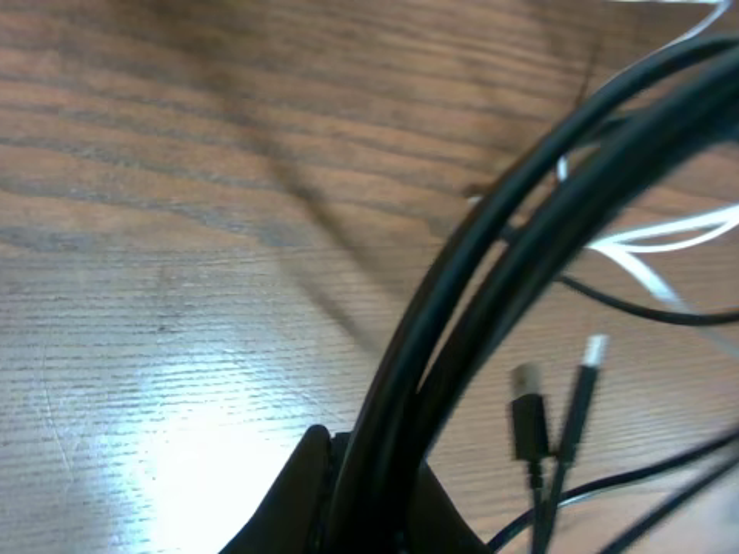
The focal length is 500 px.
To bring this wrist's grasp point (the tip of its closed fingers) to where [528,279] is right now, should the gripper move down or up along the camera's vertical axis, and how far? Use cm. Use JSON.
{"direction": "up", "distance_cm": 3.4}

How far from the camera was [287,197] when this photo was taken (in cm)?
21.1

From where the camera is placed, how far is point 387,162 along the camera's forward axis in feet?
0.735

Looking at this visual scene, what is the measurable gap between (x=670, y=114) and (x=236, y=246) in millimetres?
171

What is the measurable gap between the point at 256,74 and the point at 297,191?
0.049 m

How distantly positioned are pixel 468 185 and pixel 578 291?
0.095m

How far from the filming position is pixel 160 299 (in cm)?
20.0

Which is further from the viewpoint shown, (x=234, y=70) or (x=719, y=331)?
(x=719, y=331)

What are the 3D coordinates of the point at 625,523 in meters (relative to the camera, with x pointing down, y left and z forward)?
(0.168, -0.174, 0.341)

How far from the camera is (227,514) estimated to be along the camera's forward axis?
0.231 meters

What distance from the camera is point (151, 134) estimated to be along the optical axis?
187 mm

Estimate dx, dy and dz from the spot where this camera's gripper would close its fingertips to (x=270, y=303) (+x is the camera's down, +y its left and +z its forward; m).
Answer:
(-0.022, 0.040, 0.123)

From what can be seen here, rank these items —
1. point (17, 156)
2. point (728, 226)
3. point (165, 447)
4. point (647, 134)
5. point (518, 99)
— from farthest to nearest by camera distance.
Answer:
point (728, 226) > point (518, 99) > point (165, 447) > point (17, 156) > point (647, 134)

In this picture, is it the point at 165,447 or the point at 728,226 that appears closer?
the point at 165,447

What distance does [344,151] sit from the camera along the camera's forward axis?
8.49 inches

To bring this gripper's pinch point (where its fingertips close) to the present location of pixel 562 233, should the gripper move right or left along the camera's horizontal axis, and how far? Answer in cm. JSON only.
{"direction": "right", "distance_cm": 2.7}

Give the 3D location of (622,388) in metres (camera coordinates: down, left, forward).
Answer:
(0.069, -0.157, 0.312)

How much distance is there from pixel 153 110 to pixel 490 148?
150 millimetres

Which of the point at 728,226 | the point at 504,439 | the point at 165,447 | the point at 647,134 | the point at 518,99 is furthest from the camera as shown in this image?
the point at 728,226

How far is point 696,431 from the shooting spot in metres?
0.349

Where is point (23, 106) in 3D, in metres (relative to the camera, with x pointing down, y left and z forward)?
(-0.059, 0.121, 0.170)

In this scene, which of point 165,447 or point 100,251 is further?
point 165,447

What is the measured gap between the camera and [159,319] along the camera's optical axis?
202 millimetres

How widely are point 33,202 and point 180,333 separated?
0.238ft

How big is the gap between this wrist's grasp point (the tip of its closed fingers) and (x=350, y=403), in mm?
150

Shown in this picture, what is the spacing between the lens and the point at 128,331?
0.651 feet

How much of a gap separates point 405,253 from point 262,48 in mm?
107
